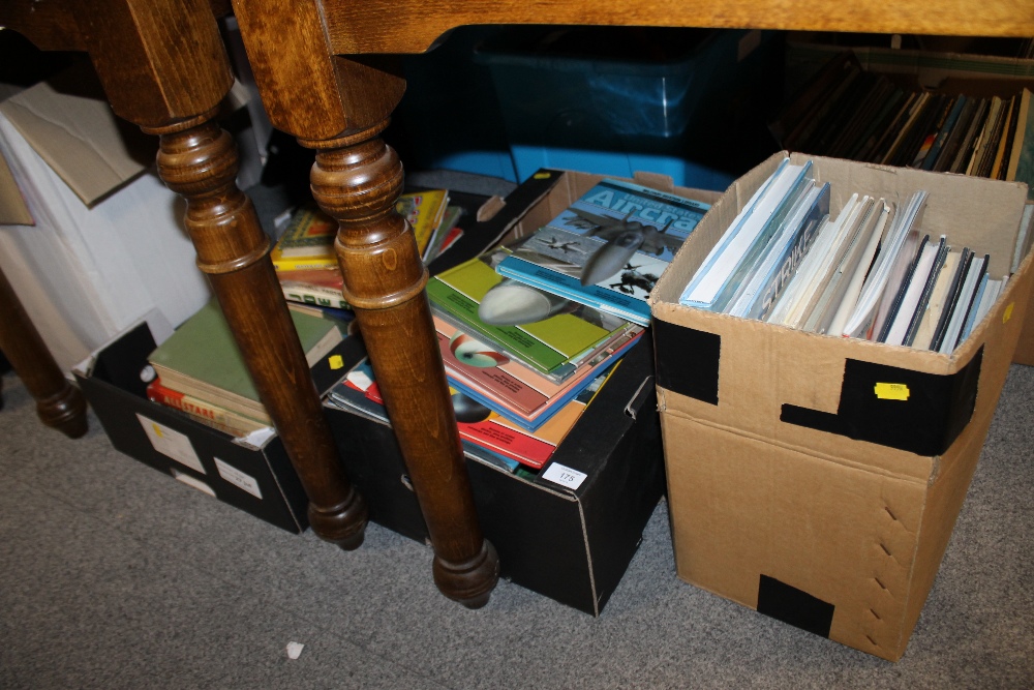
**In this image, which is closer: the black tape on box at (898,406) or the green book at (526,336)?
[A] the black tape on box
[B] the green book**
A

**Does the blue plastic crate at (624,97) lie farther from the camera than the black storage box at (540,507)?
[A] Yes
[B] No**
A

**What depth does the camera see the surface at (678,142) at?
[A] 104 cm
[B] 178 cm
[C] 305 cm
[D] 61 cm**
B

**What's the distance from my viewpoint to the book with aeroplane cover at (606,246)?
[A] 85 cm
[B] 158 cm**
B

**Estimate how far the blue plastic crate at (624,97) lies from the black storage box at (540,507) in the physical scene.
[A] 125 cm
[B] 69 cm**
B

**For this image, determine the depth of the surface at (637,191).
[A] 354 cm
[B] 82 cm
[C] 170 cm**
C

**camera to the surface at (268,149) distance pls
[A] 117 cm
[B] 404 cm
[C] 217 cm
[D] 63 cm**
C

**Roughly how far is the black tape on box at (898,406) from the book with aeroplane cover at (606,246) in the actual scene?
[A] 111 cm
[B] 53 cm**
B

